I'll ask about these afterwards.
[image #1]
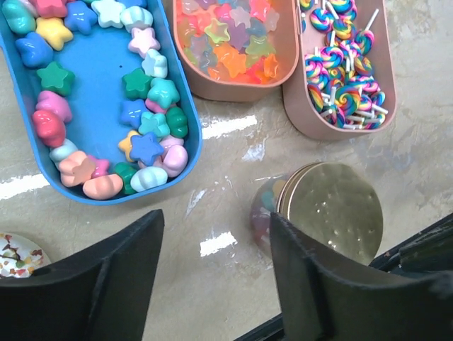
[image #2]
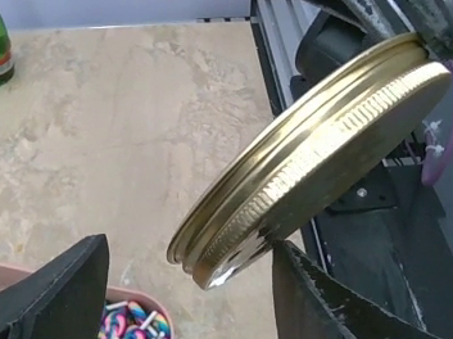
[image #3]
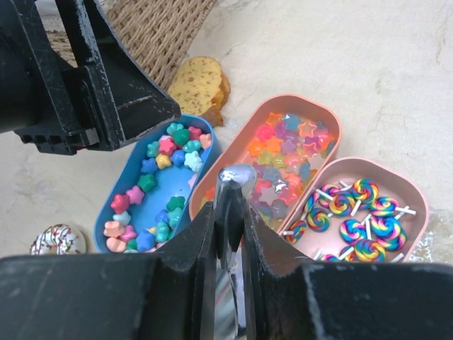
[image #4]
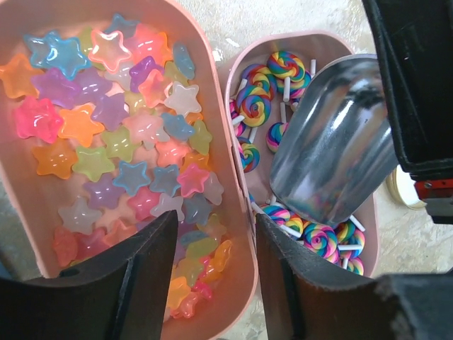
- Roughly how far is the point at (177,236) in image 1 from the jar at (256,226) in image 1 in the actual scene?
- 6.4 cm.
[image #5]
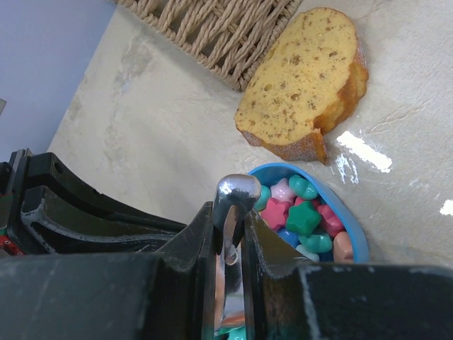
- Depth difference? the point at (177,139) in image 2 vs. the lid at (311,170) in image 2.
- 45.3 cm.
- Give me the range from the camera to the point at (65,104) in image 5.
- 54.8 cm.
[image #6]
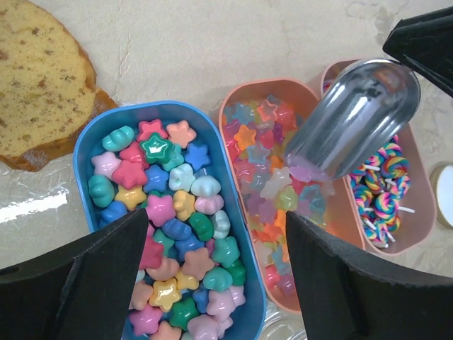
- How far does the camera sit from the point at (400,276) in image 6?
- 6.7 cm.
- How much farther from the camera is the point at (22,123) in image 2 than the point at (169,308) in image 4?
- 38.5 cm.
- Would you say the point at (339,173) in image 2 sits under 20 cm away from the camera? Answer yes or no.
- Yes.
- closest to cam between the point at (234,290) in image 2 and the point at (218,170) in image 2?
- The point at (234,290) in image 2.
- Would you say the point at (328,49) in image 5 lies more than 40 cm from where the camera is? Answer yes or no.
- No.
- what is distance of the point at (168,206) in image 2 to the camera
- 48.8 cm.
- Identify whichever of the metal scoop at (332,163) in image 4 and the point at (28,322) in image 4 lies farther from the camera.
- The metal scoop at (332,163) in image 4.
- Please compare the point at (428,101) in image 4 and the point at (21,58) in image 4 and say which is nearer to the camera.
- The point at (428,101) in image 4.
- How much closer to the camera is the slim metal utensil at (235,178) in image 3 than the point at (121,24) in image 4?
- 3.4 cm.
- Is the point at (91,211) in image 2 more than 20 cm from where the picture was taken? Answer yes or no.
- Yes.
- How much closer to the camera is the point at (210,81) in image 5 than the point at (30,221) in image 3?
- 9.3 cm.
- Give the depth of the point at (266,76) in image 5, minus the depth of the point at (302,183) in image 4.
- 7.1 cm.
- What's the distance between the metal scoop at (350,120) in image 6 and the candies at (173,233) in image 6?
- 15.1 cm.
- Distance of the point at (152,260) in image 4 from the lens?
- 9.7 cm.
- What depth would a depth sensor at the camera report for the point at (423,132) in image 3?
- 31.1 cm.
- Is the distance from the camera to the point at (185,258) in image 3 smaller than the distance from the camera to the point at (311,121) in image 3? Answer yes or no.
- Yes.
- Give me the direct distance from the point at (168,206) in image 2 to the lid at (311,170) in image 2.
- 40.2 cm.
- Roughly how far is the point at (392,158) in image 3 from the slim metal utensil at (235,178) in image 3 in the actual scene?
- 26.8 cm.
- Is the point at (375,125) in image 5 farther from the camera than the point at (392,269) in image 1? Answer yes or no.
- No.
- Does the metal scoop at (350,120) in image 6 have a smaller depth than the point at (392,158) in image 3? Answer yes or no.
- Yes.
